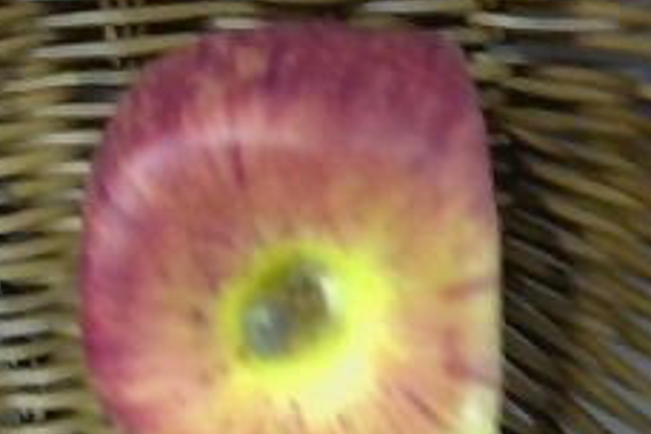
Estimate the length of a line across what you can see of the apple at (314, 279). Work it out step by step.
True size ~ 5.7 cm
Opposite edges: (81, 279), (498, 279)
Apparent size = 498 - 81 = 417 px
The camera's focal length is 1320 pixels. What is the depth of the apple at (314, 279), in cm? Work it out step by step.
Distance = focal length * true size / apparent size = 1320 * 5.7 / 417 = 18.0 cm
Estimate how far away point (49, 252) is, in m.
0.24
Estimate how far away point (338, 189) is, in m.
0.17
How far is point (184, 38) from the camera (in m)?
0.23
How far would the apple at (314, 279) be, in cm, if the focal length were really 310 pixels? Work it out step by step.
Distance = focal length * true size / apparent size = 310 * 5.7 / 417 = 4.2 cm
